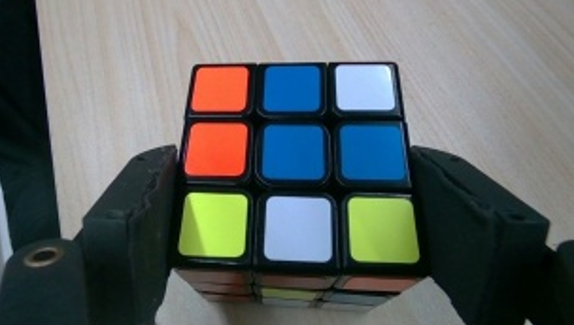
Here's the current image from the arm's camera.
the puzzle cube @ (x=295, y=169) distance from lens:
8.4 centimeters.
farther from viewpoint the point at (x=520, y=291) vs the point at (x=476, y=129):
The point at (x=476, y=129).
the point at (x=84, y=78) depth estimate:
17.8 centimeters.
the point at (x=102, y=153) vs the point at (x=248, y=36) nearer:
The point at (x=102, y=153).
